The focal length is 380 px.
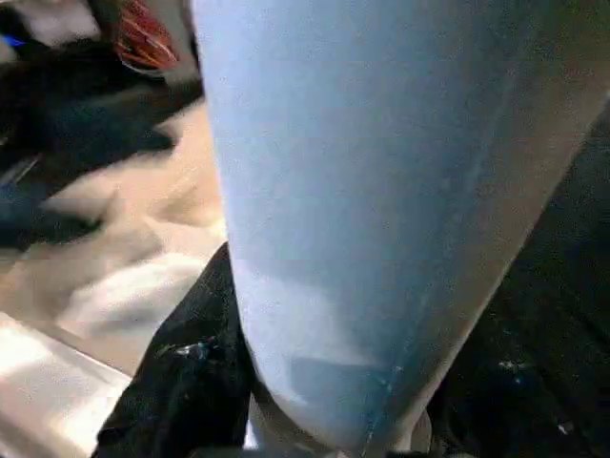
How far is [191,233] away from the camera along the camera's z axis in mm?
333

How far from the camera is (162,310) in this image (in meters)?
0.26

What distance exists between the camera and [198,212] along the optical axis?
354 millimetres

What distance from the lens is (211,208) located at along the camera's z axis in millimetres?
357

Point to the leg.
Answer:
(362,191)
